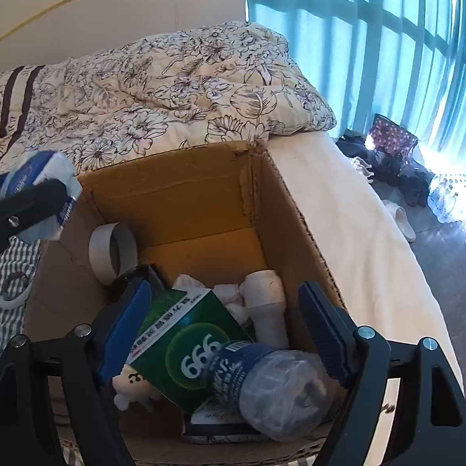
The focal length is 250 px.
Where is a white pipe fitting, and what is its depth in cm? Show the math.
Location: (265, 307)
Edges: (247, 313), (286, 307)
Size in the image = √((286 − 247)² + (313 − 307)²) = 39 px
Physical size ≈ 3.8 cm
Distance = focal length × physical size / size in the image = 250 × 3.8 / 39 = 24.4 cm
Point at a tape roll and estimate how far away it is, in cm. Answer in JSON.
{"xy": [112, 252], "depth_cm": 26.1}
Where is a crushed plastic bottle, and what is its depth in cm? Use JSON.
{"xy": [273, 383], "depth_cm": 11.7}
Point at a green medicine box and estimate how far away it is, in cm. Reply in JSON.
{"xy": [185, 347], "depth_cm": 16.0}
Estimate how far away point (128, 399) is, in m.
0.175
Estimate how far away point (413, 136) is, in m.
1.277
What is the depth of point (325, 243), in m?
0.322
